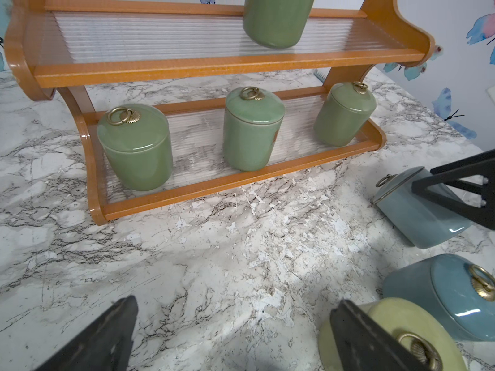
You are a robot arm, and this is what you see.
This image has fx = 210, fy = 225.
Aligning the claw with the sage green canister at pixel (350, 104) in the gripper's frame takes eighteen centimetres right and five centimetres up.
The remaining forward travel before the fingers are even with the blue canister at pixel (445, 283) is eight centimetres.
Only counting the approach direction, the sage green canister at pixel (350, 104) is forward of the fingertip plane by twenty-eight centimetres.
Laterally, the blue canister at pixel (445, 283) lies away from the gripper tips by twenty-one centimetres right.
